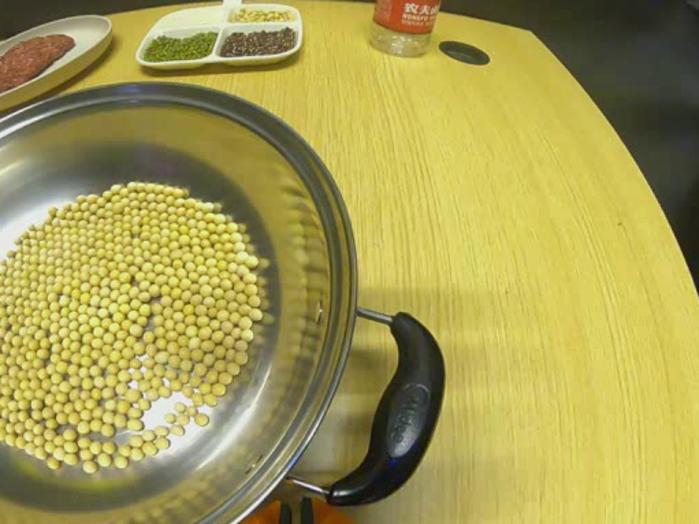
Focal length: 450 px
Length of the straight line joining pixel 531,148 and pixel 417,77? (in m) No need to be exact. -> around 0.13 m
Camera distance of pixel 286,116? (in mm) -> around 326 mm
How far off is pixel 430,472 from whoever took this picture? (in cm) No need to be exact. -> around 18 cm
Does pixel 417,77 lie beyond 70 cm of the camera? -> no
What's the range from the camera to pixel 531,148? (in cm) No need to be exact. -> around 33 cm
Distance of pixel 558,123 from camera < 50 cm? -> yes
